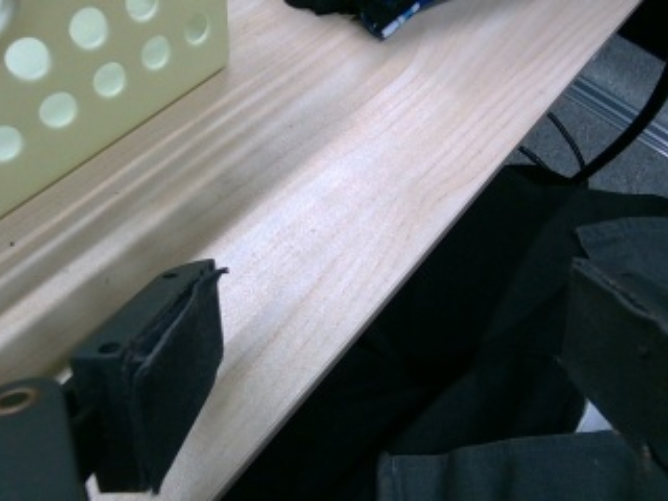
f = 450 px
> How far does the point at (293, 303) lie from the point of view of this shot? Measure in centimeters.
12.1cm
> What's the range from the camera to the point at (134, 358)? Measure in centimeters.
6.4cm
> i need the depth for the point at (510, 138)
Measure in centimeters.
15.7cm
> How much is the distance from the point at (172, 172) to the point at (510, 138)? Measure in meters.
0.113m
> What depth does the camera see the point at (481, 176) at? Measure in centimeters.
14.8cm
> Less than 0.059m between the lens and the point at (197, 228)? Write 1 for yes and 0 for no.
0
